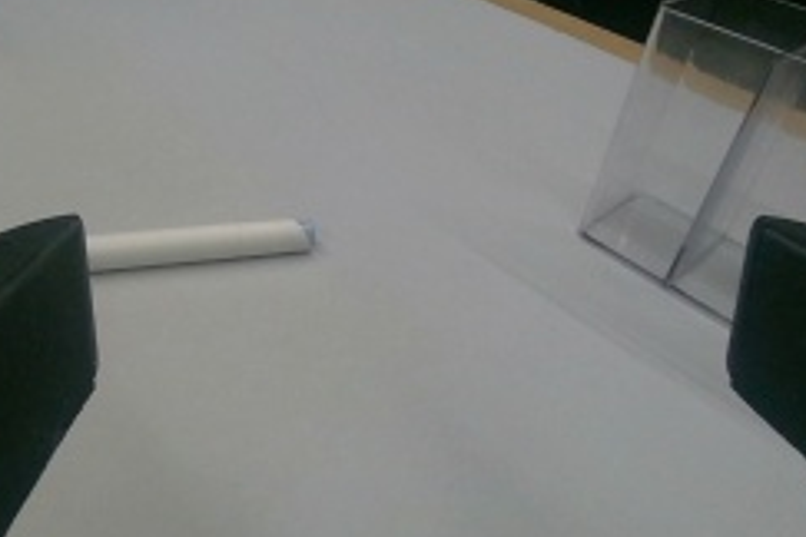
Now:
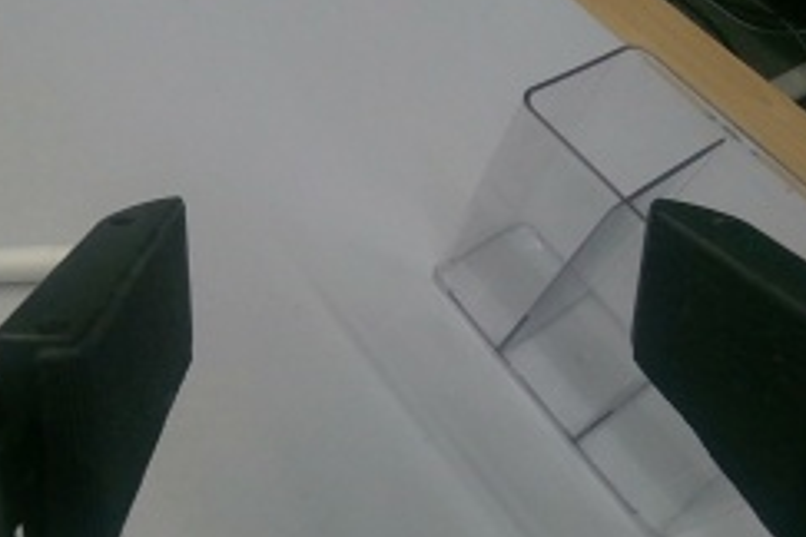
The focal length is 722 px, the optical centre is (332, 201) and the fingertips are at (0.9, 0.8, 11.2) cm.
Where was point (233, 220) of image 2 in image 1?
[380, 207]
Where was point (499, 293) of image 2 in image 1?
[644, 243]
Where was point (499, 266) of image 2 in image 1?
[634, 224]
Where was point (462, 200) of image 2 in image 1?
[583, 182]
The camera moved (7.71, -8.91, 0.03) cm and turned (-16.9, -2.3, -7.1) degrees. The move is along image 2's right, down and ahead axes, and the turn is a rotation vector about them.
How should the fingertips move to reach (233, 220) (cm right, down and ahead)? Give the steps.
In image 1: (380, 207)
Lens distortion: small
Corrected for the turn = (380, 207) rotated by (16.9, 2.3, 7.1) degrees = (424, -3)
Parallax in y = -3 − 220 = -223 px
Pixels from centre = -3 − 201 = -204 px
Depth = (focal length × move down − pixels from centre × move ahead) / parallax = (722 × (-8.91) − (-204) × 0.03) / (-223) = (-6433.02 − (-6.12)) / (-223) = -6426.9 / (-223) = 28.8 cm
Right of the camera = (x − centre x) × depth / focal length = (233 − 332) × 28.8 / 722 = -3.9 cm
Down from the camera = (y − centre y) × depth / focal length = (220 − 201) × 28.8 / 722 = 0.8 cm
Offset = (right, down, depth) − fingertips = (-3.9, 0.8, 28.8) − (0.9, 0.8, 11.2) = (-4.8, 0.0, 17.6) cm
Between the fingers? no
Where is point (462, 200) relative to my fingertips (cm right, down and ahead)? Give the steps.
In image 1: (583, 182)
Lens distortion: small
Corrected for the turn = (583, 182) rotated by (16.9, 2.3, 7.1) degrees = (643, -5)
Parallax in y = -5 − 200 = -205 px
Pixels from centre = -5 − 201 = -206 px
Depth = (focal length × move down − pixels from centre × move ahead) / parallax = (722 × (-8.91) − (-206) × 0.03) / (-205) = (-6433.02 − (-6.18)) / (-205) = -6426.84 / (-205) = 31.4 cm
Right of the camera = (x − centre x) × depth / focal length = (462 − 332) × 31.4 / 722 = 5.7 cm
Down from the camera = (y − centre y) × depth / focal length = (200 − 201) × 31.4 / 722 = 0.0 cm
Offset = (right, down, depth) − fingertips = (5.7, 0.0, 31.4) − (0.9, 0.8, 11.2) = (4.8, -0.8, 20.2) cm
Between the fingers? no
